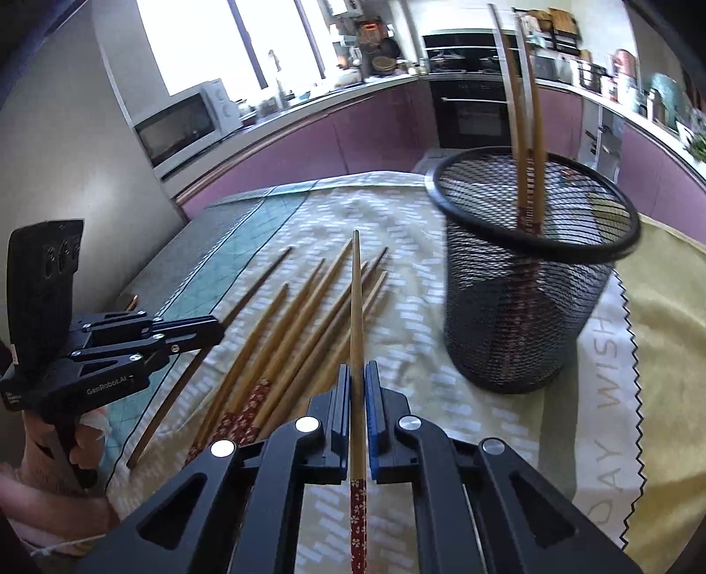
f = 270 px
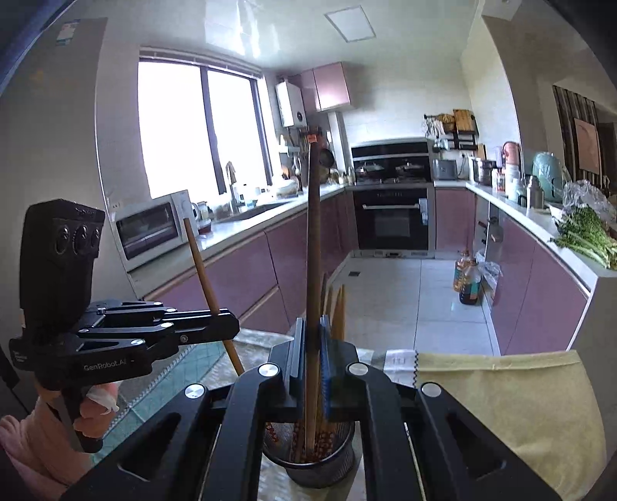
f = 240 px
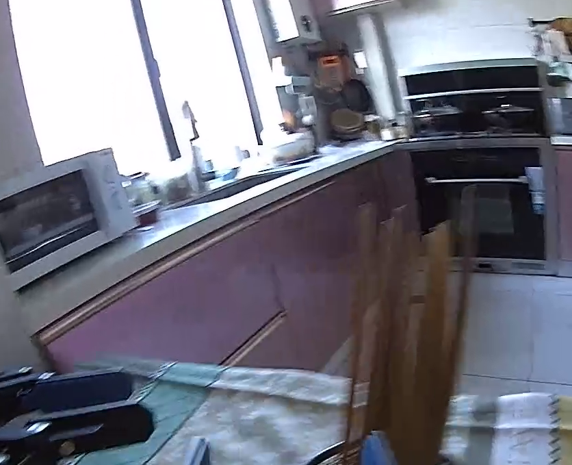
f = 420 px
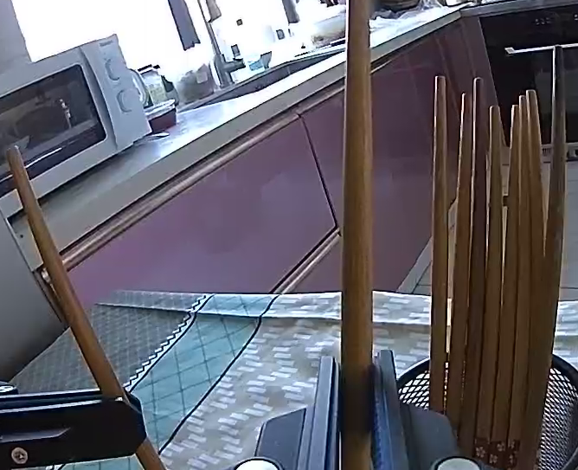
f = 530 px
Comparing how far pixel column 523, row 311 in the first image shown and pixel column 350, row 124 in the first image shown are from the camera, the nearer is pixel column 523, row 311 in the first image shown.
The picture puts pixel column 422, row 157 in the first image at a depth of 79 inches.
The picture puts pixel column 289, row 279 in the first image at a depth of 9 inches.
